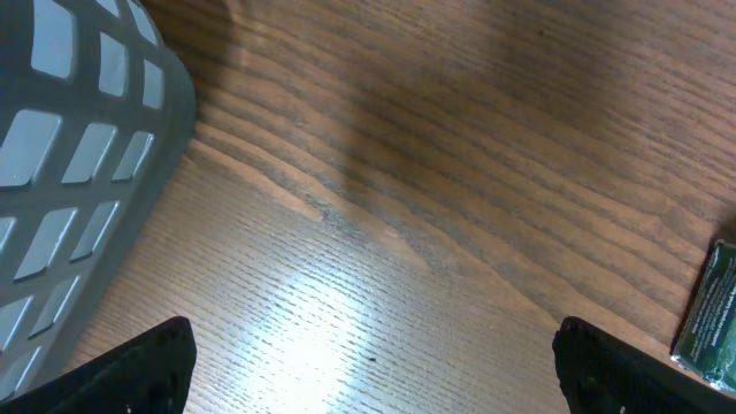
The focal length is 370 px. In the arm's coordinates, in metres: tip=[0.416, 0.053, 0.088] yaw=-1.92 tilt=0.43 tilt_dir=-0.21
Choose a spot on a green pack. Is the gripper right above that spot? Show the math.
Green pack: pixel (704, 352)
Spot straight below the gripper: (380, 268)
Error right in the picture ~ 0.150 m
Error up in the picture ~ -0.033 m
Picture right, in the arm's axes = (cos(yaw), sin(yaw)) = (cos(-1.92), sin(-1.92)) = (-0.342, -0.940)
Picture up, in the arm's axes = (-sin(yaw), cos(yaw)) = (0.940, -0.342)
Move = error right * picture right + error up * picture up = 0.150 * (-0.342, -0.940) + (-0.033) * (0.940, -0.342) = (-0.082, -0.130) m
New position = tip + move = (0.416, 0.053) + (-0.082, -0.130) = (0.334, -0.077) m
Length of the move = sqrt((-0.082)**2 + (-0.130)**2) = 0.154 m
Lined up (within 0.02 m)? 0.154 >= 0.02, so no
